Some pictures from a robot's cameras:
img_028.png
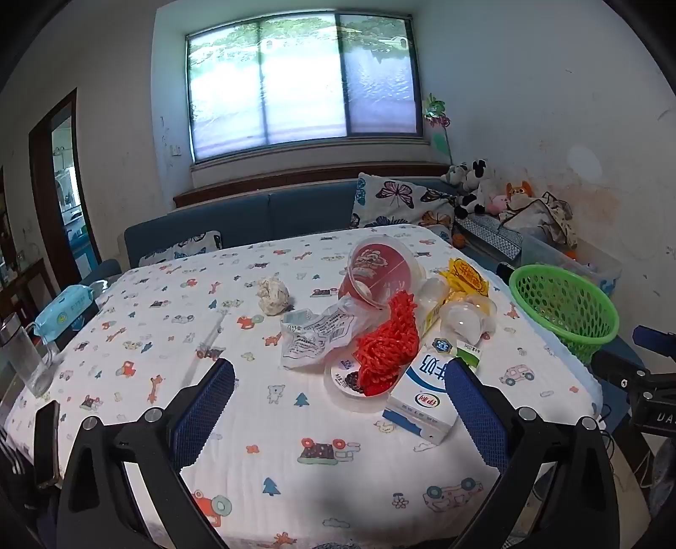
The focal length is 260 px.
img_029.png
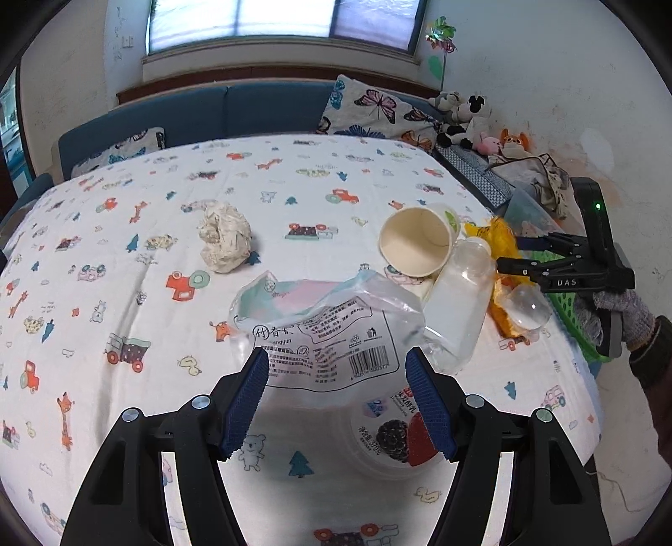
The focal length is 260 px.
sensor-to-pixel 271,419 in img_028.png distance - 23.9 cm.
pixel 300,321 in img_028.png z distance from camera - 32.5 cm.
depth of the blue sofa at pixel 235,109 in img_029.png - 91.6 cm.
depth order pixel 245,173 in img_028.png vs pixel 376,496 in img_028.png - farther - Pixel 245,173 in img_028.png.
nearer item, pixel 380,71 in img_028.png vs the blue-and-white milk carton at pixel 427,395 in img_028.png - The blue-and-white milk carton at pixel 427,395 in img_028.png.
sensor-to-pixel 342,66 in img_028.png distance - 161.7 cm.
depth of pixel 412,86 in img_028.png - 174.6 cm.
